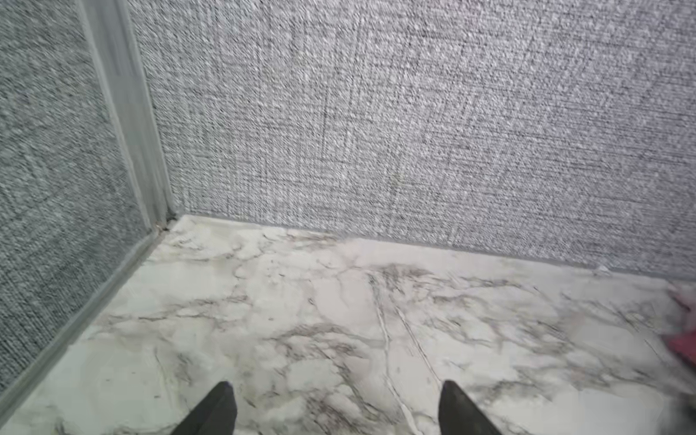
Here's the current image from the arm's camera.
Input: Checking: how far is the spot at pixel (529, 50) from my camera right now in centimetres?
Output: 41.3 cm.
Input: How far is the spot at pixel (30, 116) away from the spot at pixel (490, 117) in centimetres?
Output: 58.3 cm.
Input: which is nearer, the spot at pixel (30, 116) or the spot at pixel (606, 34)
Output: The spot at pixel (30, 116).
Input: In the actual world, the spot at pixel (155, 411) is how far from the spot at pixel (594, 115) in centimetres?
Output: 65.6 cm.
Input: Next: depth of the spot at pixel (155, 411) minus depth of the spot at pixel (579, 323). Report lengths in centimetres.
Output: -17.1 cm.
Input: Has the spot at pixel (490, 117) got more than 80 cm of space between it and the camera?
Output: No.
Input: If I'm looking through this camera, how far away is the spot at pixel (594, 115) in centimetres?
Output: 45.5 cm.
